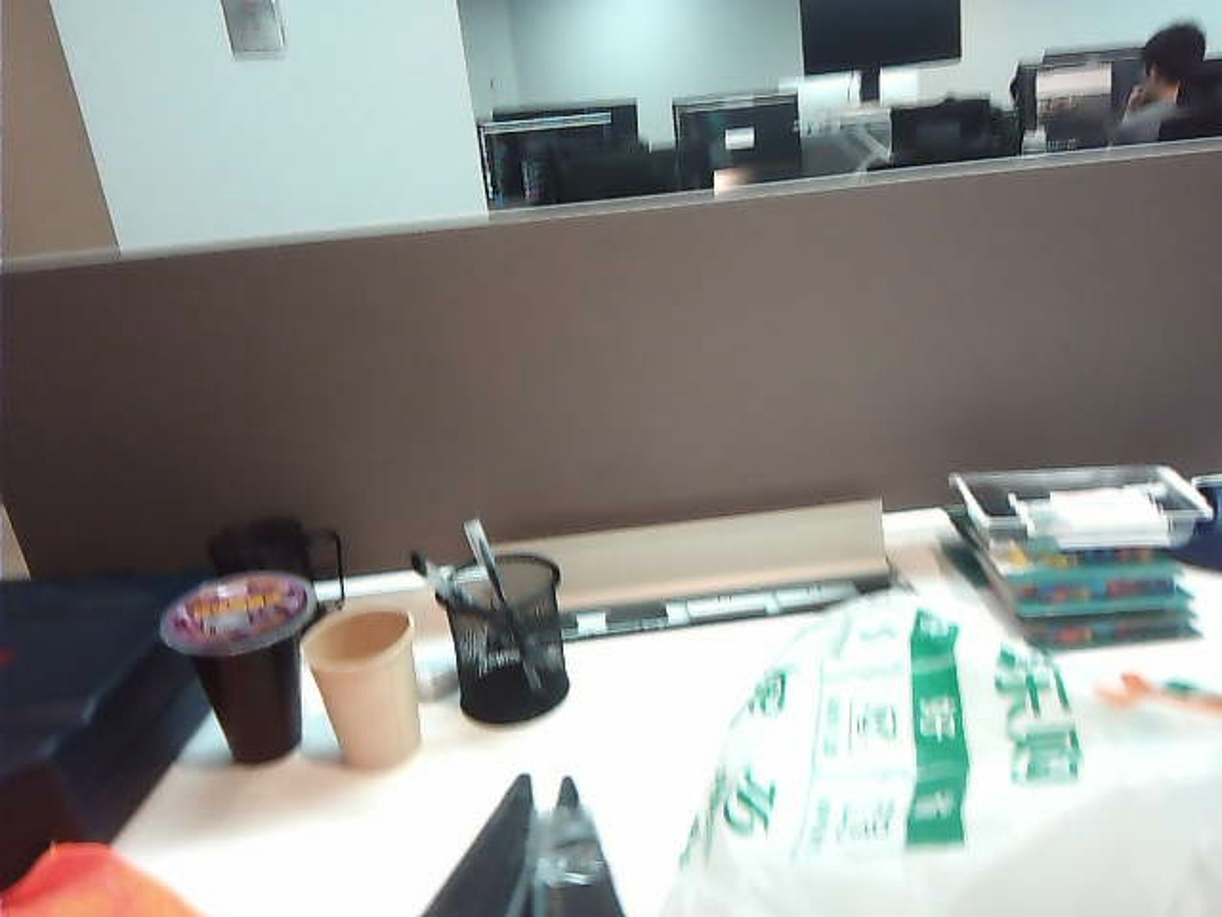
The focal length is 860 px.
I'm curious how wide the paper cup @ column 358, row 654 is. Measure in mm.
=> 60
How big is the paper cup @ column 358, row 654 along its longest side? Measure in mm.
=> 105
